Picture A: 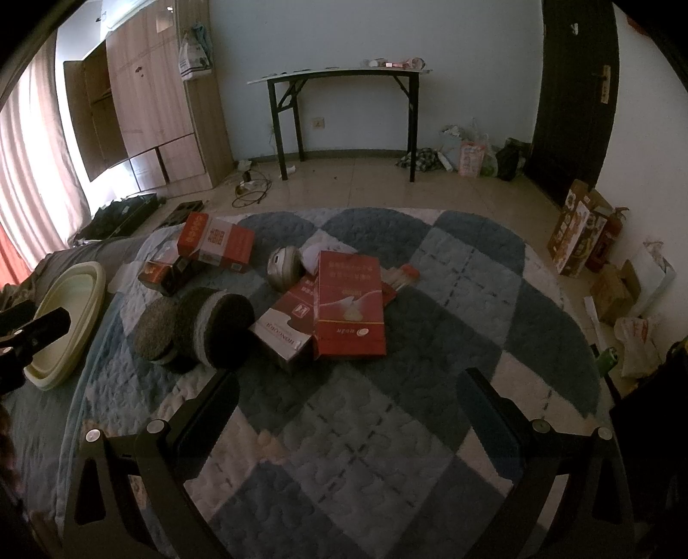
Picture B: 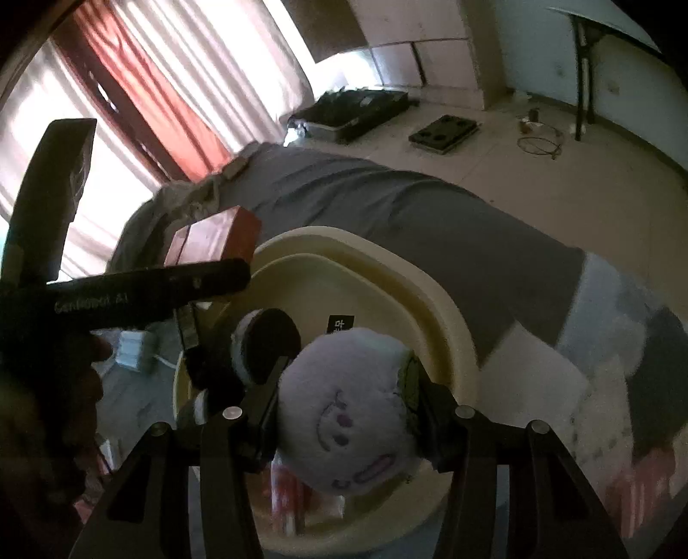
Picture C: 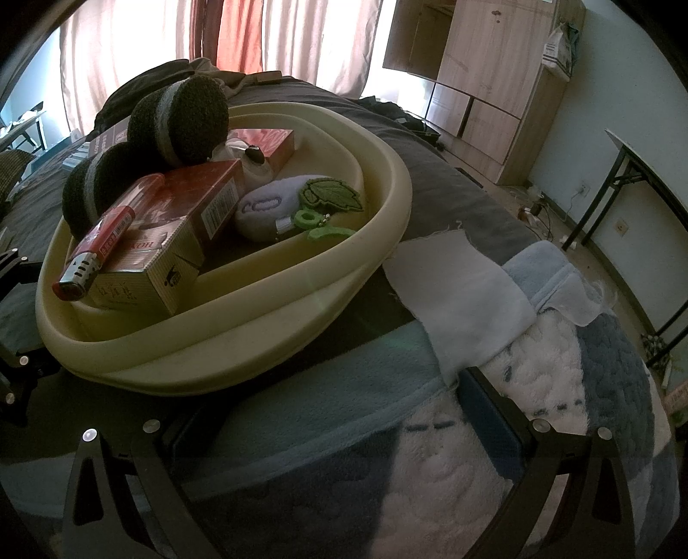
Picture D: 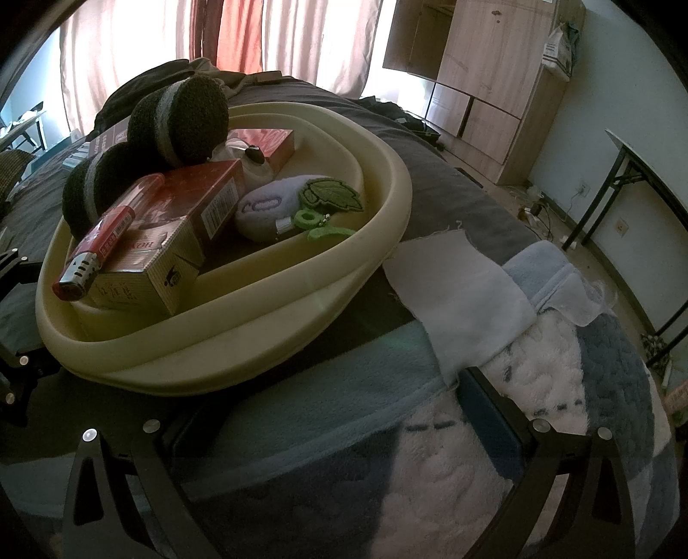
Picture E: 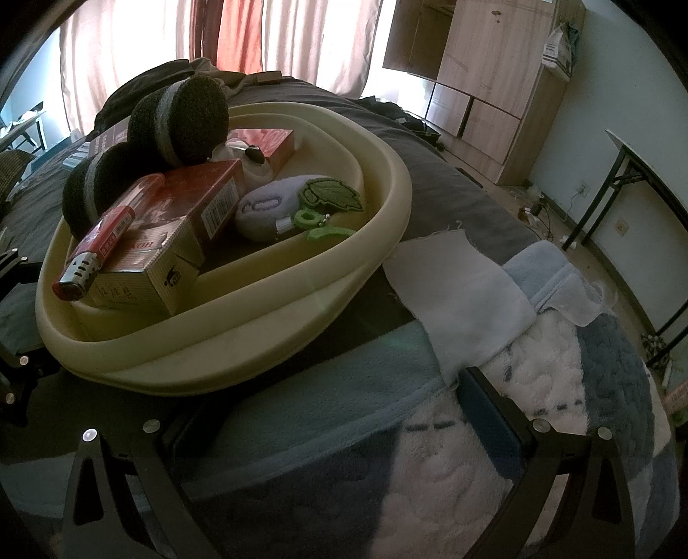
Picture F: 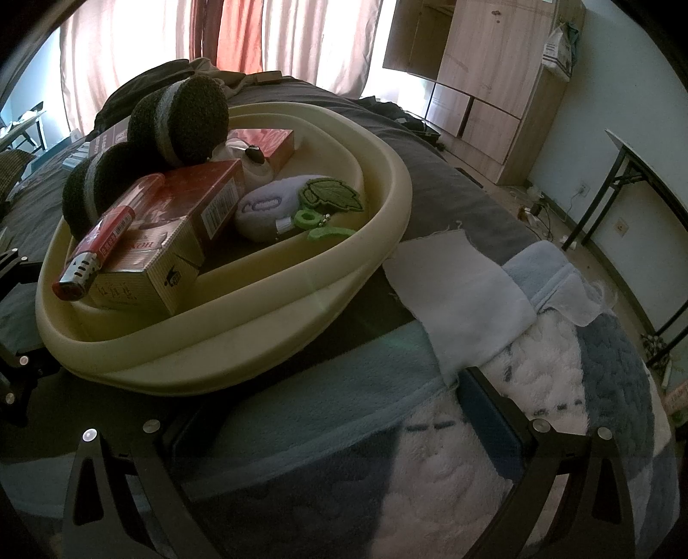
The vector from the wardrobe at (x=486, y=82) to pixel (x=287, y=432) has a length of 6.3 feet.
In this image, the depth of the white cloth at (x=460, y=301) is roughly 0.4 feet.
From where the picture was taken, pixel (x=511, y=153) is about 4.1 feet away.
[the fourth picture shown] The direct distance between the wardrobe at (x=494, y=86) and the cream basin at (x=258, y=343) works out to 6.1 feet.
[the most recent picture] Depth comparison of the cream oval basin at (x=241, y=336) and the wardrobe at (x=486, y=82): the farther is the wardrobe.
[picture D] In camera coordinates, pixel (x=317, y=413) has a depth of 0.3 feet.
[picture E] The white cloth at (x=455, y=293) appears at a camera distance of 0.4 feet.
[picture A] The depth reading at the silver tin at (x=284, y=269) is 1.1 feet.
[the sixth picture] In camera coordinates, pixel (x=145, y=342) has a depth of 0.2 feet.
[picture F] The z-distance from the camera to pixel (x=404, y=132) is 1.0 feet.
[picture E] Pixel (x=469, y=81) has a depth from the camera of 3.9 feet.
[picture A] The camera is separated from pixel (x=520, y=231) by 4.0 feet.
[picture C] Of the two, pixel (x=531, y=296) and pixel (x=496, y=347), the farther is pixel (x=531, y=296).
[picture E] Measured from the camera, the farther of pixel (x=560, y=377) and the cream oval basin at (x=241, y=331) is pixel (x=560, y=377).
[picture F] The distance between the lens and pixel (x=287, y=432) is 0.3 feet.
